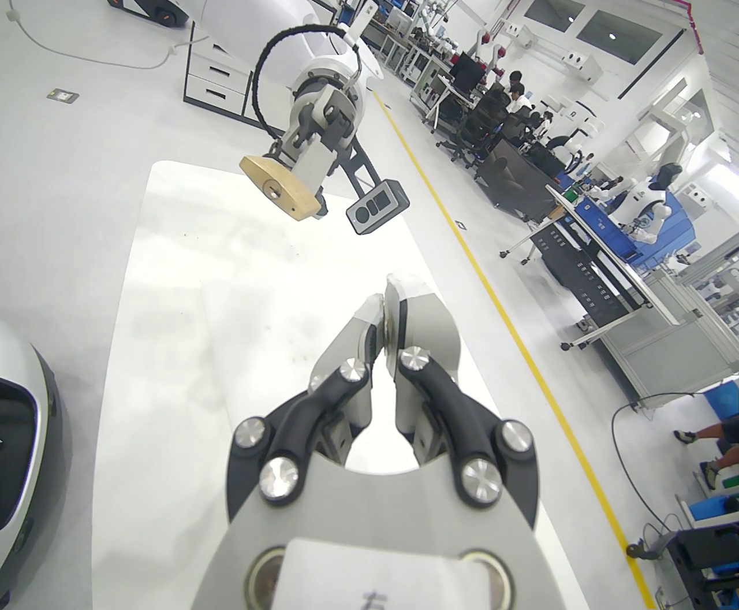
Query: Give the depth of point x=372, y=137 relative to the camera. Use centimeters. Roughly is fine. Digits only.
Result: 334
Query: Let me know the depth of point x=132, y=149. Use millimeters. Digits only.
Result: 1462
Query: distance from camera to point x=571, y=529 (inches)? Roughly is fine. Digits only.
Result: 49
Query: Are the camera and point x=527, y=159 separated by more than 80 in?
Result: yes
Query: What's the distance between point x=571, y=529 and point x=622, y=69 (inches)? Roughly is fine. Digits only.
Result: 286
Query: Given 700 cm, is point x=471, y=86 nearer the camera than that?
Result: yes
